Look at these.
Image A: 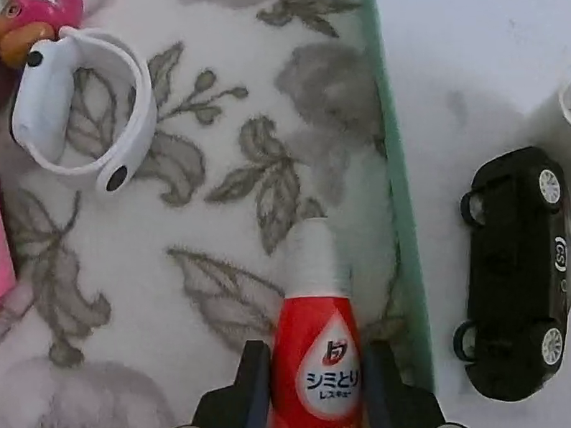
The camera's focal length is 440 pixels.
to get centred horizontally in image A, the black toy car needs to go left.
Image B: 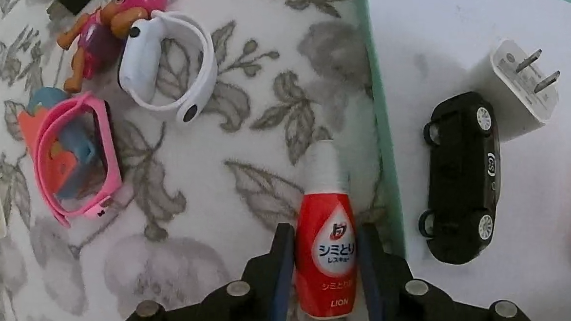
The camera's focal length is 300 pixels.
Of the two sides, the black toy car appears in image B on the right.
